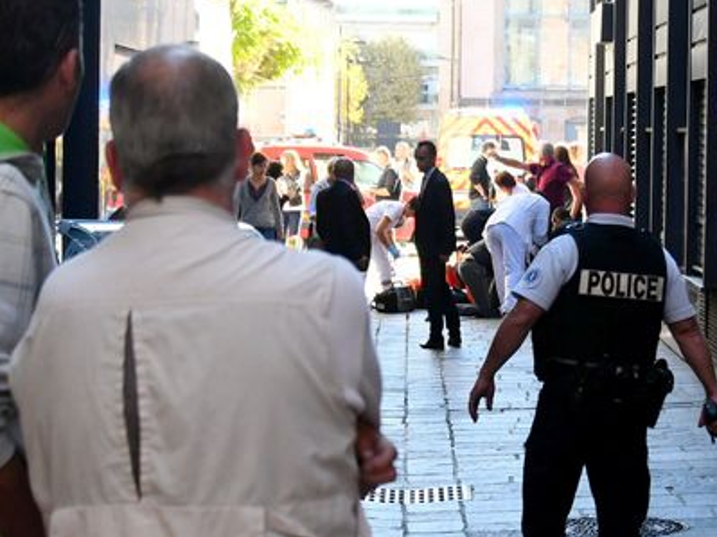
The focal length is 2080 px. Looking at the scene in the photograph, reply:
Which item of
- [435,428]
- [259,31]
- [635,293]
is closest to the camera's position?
[635,293]

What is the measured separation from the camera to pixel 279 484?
3.02 meters

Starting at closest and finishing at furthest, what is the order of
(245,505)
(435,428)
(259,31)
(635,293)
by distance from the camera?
1. (245,505)
2. (635,293)
3. (435,428)
4. (259,31)

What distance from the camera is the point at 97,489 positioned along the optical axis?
3.06m

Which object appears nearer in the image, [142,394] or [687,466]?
[142,394]

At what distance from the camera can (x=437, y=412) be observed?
14420 mm

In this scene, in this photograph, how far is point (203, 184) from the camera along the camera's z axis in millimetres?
3147

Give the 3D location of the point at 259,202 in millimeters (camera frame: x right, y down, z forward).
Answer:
(-1088, -732, 22916)

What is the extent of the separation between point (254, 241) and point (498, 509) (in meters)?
7.32

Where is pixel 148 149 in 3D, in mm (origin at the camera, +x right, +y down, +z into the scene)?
(-316, -178, 3125)

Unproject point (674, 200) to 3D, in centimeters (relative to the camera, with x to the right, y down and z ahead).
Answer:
(277, -60, 1818)

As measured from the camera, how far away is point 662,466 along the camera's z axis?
11.5 m

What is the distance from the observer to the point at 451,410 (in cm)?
1447

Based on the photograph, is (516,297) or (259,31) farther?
(259,31)

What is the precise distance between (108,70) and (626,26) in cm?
896

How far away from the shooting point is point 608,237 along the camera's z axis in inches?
286

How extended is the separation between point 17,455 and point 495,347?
14.2 ft

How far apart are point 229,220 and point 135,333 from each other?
25 cm

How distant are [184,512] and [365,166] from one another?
38577 millimetres

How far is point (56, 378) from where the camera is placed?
308cm

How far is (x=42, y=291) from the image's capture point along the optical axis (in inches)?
124

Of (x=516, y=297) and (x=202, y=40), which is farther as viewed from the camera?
(x=202, y=40)

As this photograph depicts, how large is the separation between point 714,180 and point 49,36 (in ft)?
40.7
